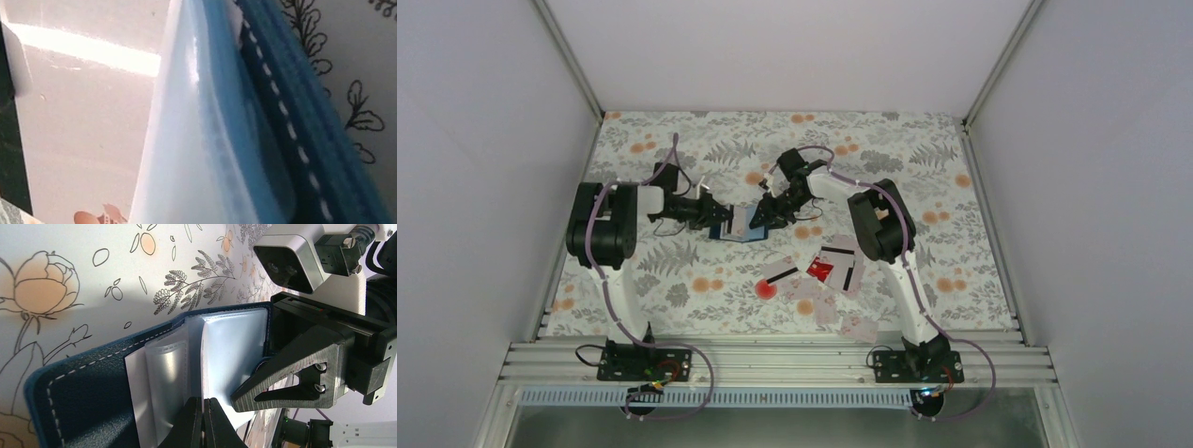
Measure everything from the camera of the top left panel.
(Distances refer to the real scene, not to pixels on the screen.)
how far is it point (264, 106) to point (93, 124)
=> Around 44 millimetres.
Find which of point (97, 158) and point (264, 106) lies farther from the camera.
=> Point (97, 158).
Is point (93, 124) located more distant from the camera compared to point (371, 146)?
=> Yes.
